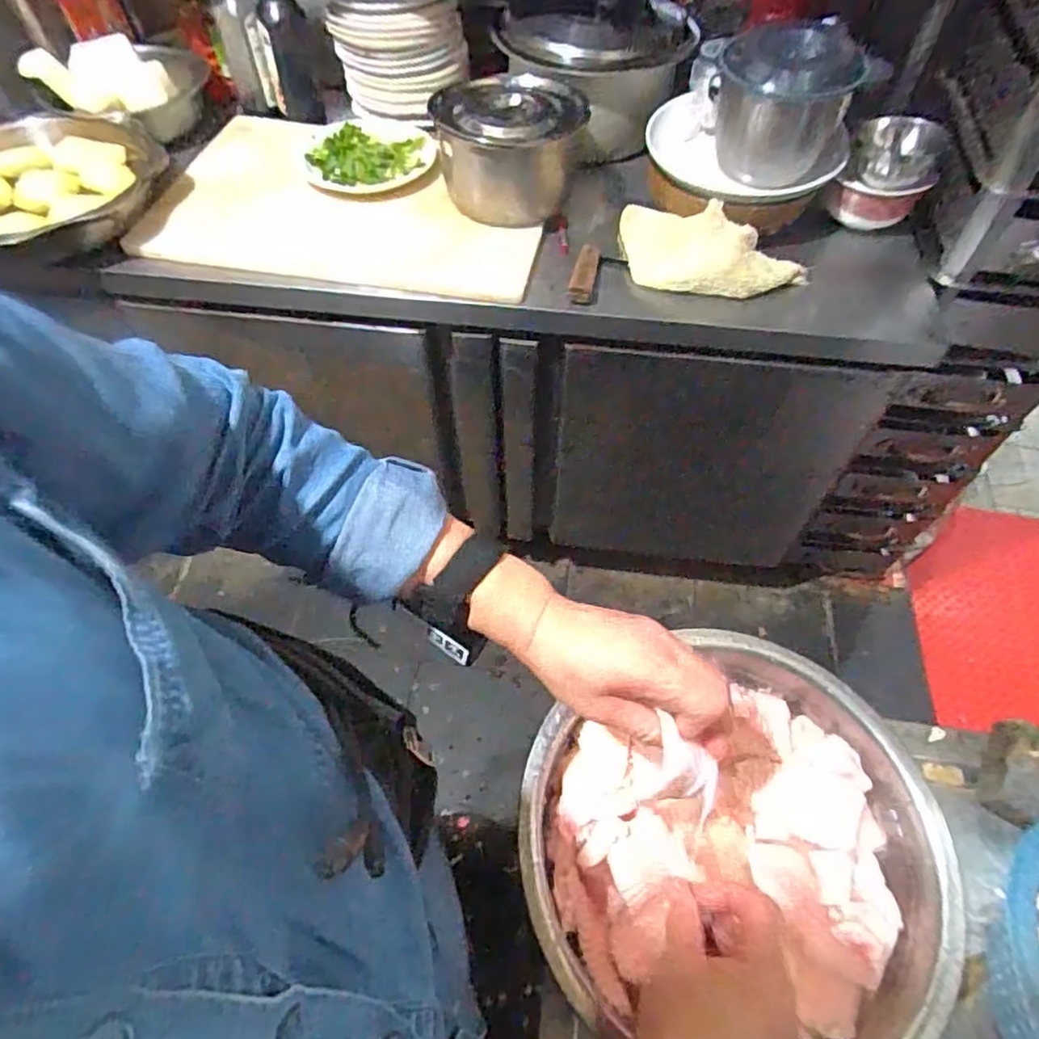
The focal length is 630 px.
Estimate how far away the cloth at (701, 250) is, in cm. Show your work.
Edge pixels: (628, 268), (806, 269)
Physical span ≈ 25.0 cm
Span in pixels = √((806 - 628)² + (269 - 268)²) = 178 px
Depth = focal length · physical span / span in pixels = 630 · 25.0 / 178 = 88.5 cm
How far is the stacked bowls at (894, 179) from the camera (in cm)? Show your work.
Edge pixels: (915, 116), (861, 231)
Physical span ≈ 18.7 cm
Span in pixels = √((915 - 861)² + (231 - 116)²) = 127 px
Depth = focal length · physical span / span in pixels = 630 · 18.7 / 127 = 92.8 cm
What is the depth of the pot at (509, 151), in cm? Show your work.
Edge pixels: (428, 115), (590, 115)
Physical span ≈ 24.3 cm
Span in pixels = 590 - 428 = 162 px
Depth = focal length · physical span / span in pixels = 630 · 24.3 / 162 = 94.5 cm
